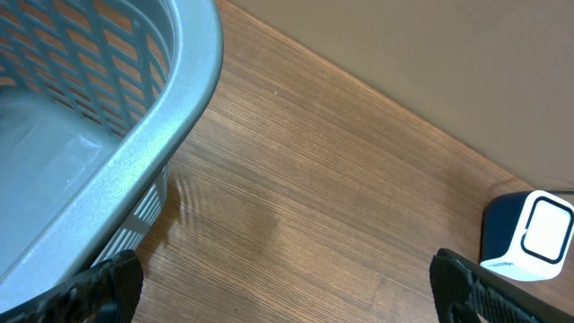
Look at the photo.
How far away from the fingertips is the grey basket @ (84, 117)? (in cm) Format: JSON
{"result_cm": 35.1}

